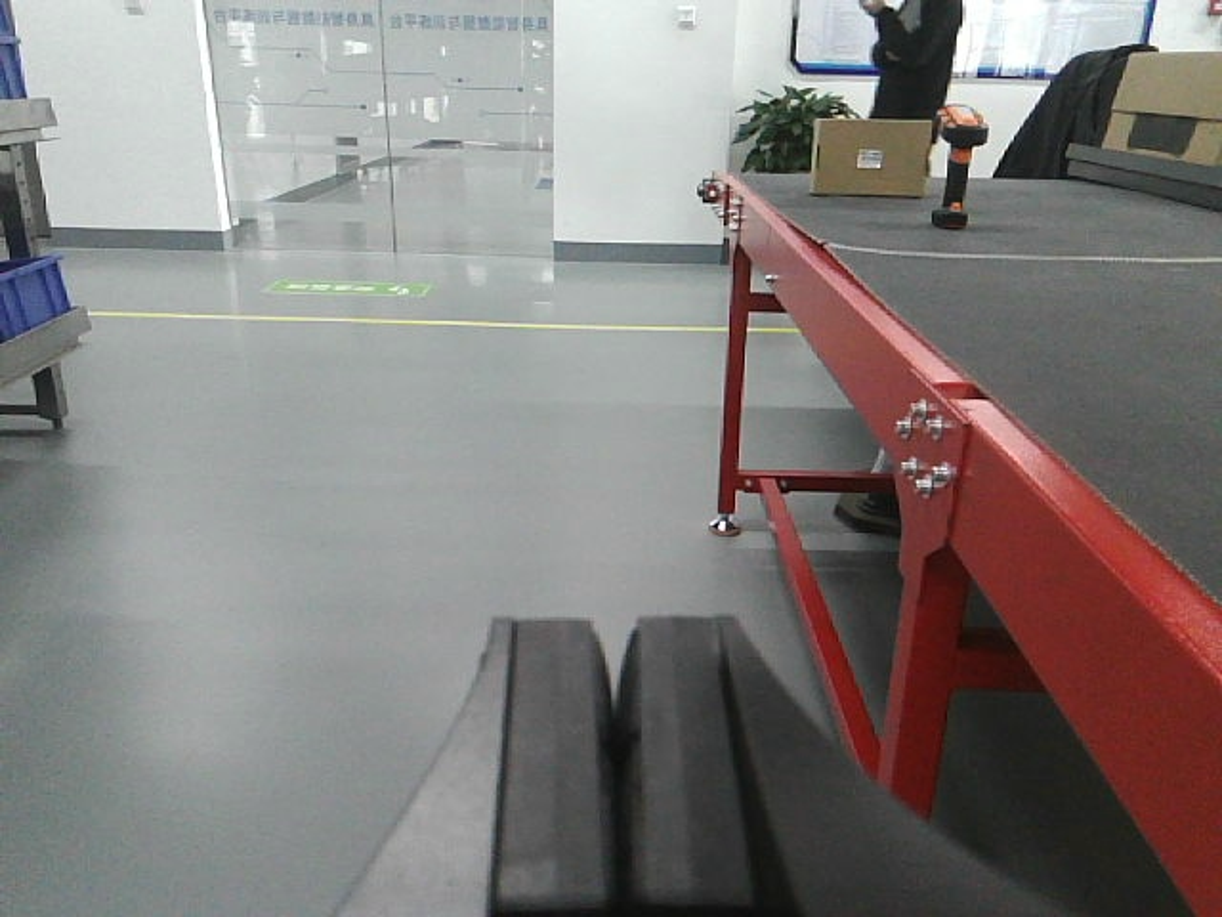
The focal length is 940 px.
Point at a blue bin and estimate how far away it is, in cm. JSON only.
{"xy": [31, 281], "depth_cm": 240.9}
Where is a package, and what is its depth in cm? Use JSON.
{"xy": [863, 157], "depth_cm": 193.6}
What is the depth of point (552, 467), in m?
2.543
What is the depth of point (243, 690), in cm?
161.0
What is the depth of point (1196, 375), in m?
0.786
